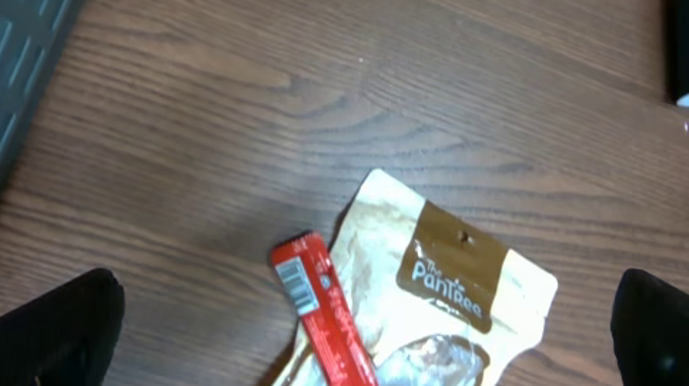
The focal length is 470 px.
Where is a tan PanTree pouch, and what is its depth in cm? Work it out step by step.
Position in the image: (448, 295)
Edges: (332, 248), (513, 357)
Span in the image = √((513 - 332)² + (357 - 248)²) = 211 px
Real span ≈ 13.8 cm
Distance from the camera = focal length · real span / span in the image = 470 · 13.8 / 211 = 30.7 cm
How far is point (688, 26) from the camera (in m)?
0.35
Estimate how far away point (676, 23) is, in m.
0.37
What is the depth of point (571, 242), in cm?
33.7
